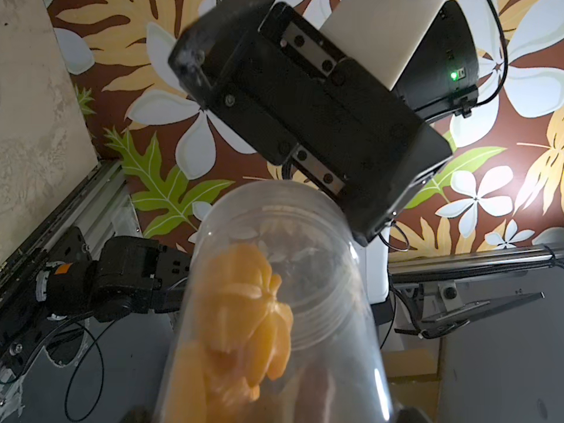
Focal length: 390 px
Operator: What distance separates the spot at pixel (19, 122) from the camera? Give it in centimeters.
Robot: Approximately 48.6cm.
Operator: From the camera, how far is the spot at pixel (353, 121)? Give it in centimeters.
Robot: Approximately 20.3cm.
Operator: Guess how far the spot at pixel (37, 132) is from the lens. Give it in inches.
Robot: Approximately 20.5in.
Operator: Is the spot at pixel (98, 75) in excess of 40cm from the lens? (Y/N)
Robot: Y.
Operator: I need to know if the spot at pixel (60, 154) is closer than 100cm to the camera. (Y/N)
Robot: Y.
